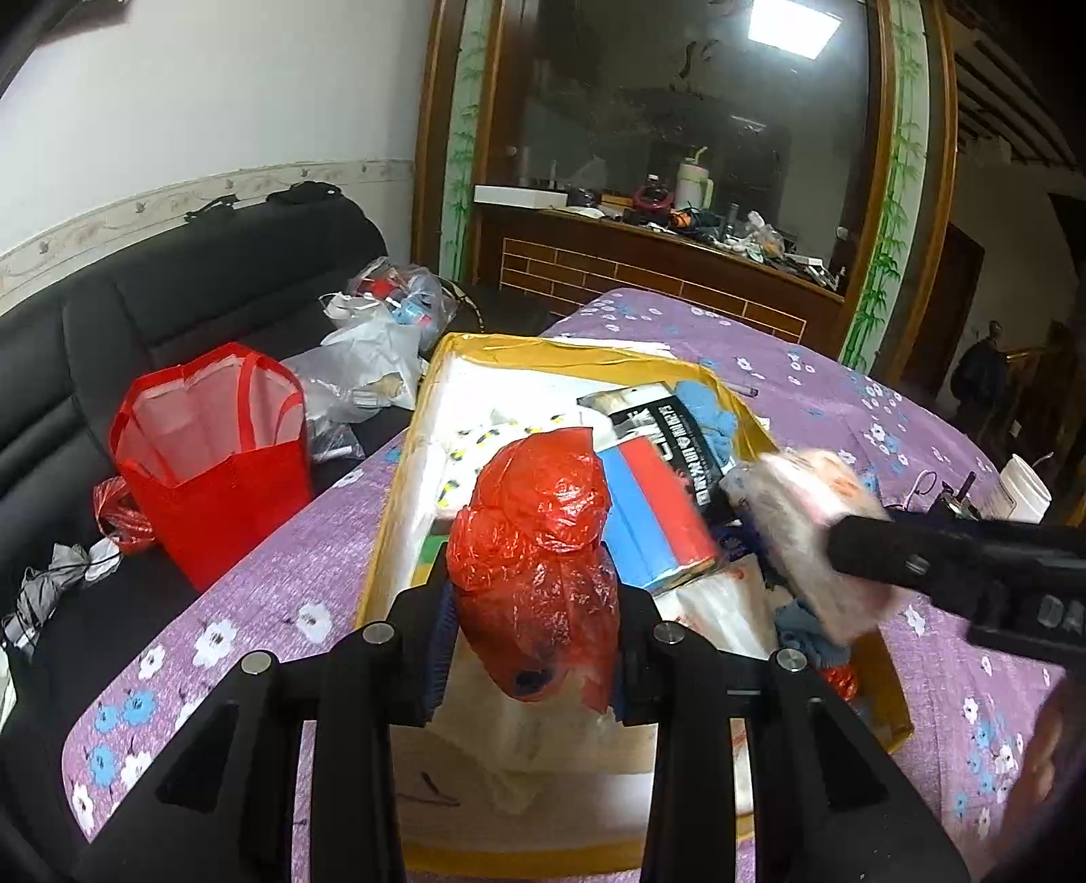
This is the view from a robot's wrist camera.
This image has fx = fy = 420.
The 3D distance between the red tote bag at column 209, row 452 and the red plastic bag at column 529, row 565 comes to 57.4 cm.
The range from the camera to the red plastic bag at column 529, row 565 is 9.0 cm.
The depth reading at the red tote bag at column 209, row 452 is 46.4 cm.
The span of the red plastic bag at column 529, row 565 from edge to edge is 3.8 cm.
